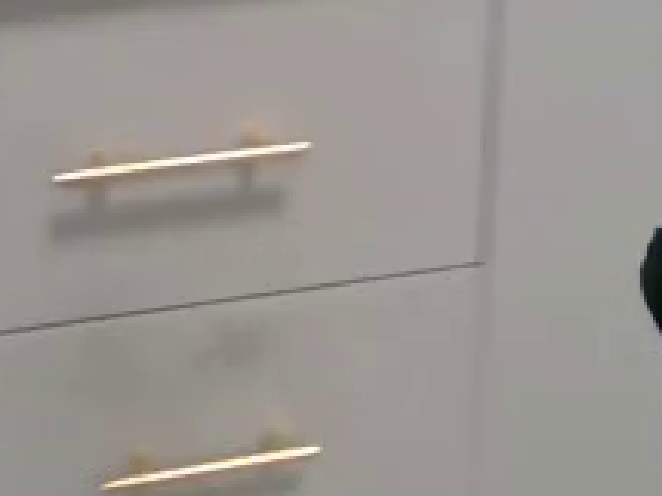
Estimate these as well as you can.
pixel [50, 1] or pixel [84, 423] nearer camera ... Pixel [50, 1]
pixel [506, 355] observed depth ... 31.3 inches
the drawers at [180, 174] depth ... 25.4 inches
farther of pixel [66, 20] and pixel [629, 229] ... Pixel [629, 229]
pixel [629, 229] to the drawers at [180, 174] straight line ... 13.6 inches
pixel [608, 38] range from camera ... 27.8 inches
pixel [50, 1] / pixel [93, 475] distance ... 13.6 inches
